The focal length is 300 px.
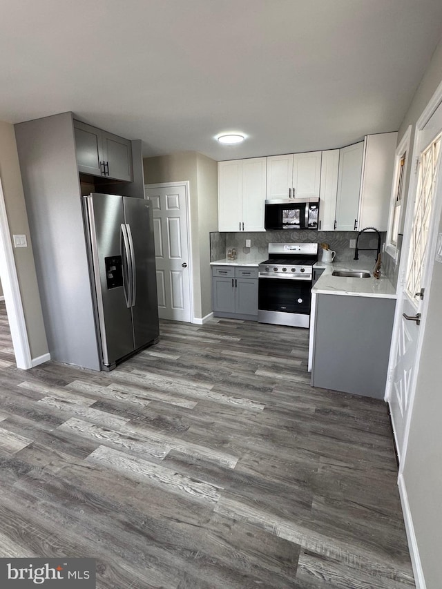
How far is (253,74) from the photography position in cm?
203

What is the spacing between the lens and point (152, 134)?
328 cm

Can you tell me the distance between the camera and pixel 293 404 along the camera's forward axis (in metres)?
2.49

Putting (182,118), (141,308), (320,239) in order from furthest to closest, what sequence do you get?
1. (320,239)
2. (141,308)
3. (182,118)

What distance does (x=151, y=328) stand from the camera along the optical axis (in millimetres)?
3666

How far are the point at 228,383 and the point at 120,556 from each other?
1.62 m

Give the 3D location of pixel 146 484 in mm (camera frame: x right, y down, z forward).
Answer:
(-438, 1111, 1731)

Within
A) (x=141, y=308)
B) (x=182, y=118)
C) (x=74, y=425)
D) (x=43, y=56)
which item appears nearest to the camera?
(x=43, y=56)

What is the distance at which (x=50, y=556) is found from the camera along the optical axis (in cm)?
134

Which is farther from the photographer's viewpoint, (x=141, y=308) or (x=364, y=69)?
(x=141, y=308)

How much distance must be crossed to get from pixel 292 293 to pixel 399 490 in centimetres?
279

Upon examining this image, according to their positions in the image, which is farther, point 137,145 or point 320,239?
point 320,239

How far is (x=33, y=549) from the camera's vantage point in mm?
1365

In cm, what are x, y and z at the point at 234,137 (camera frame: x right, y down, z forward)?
(15, -178, 334)

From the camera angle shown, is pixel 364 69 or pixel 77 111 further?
pixel 77 111

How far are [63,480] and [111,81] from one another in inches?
104

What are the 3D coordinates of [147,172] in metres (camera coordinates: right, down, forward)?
(-1.10, -1.83, 4.45)

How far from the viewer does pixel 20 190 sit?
2.99m

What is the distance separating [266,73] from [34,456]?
3.01m

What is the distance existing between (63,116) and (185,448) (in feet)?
9.71

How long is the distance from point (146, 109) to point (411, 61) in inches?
78.5

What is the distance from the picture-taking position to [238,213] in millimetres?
4652

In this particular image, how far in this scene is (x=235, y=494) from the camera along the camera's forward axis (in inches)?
65.3
